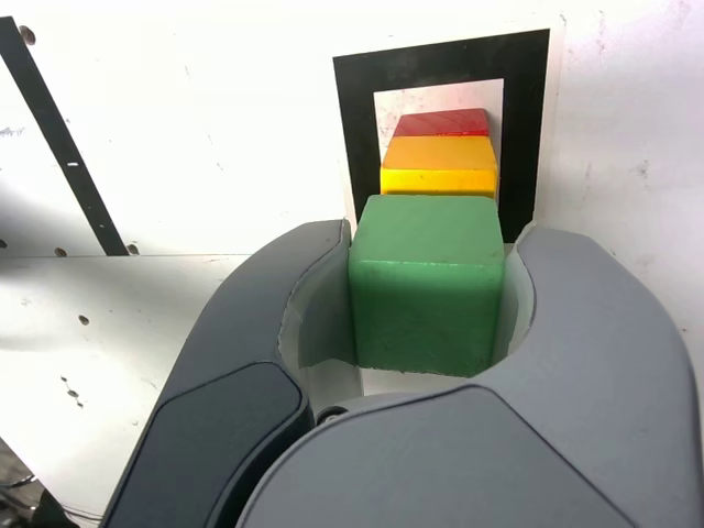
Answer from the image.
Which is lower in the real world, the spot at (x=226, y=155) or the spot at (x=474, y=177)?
The spot at (x=226, y=155).
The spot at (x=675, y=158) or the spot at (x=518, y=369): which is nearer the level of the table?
The spot at (x=675, y=158).
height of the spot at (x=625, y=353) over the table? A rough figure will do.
About 17 centimeters.
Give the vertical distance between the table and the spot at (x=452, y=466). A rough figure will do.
About 19 centimeters.
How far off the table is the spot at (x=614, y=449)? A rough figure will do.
About 18 centimeters.
